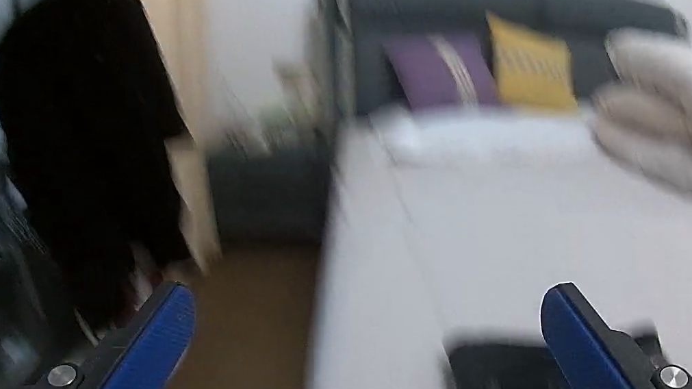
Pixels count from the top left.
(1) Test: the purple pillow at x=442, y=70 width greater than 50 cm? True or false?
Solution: False.
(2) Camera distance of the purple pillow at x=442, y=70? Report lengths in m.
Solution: 1.564 m.
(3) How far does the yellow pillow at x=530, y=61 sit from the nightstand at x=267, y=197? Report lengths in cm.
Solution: 116.5 cm.
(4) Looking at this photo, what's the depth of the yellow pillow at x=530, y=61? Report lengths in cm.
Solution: 159.6 cm.
